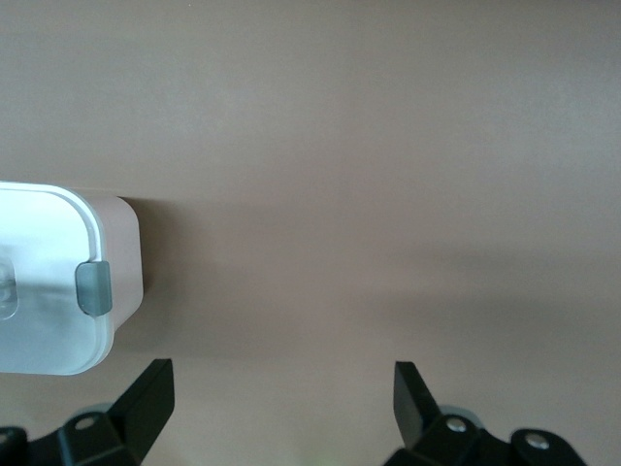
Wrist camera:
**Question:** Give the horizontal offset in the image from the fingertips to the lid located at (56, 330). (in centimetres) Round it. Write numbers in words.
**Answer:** thirty centimetres to the left

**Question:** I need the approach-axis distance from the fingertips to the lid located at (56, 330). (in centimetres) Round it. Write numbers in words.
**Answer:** twenty-eight centimetres

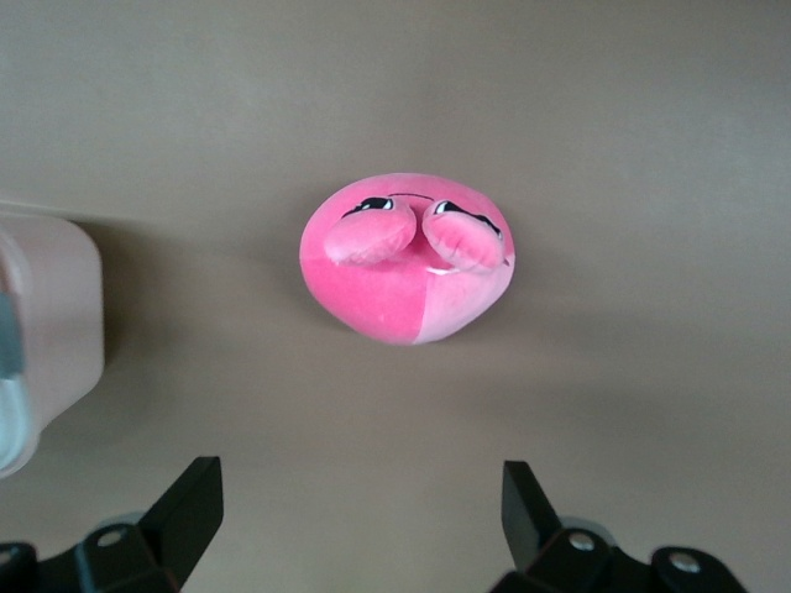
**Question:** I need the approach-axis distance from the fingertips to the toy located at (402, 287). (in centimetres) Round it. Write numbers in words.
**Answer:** nineteen centimetres

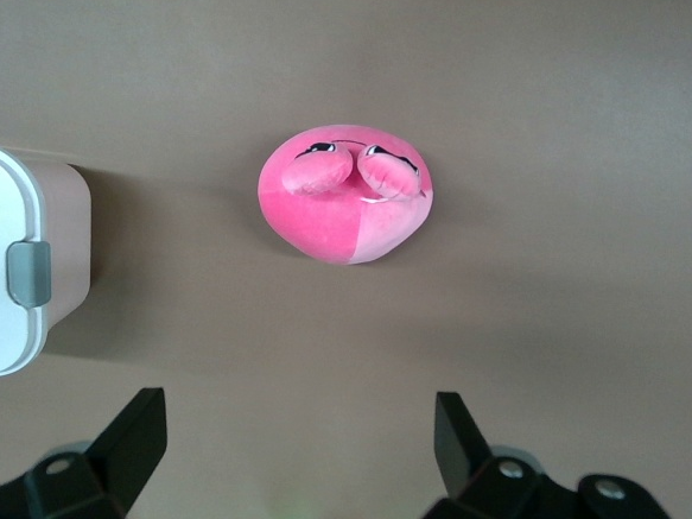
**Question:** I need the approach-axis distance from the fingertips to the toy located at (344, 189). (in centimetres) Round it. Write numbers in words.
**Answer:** twenty-six centimetres

